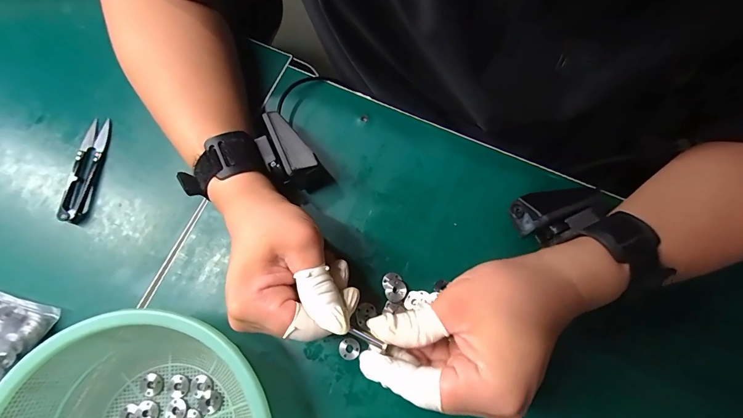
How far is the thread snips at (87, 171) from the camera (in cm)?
33.1
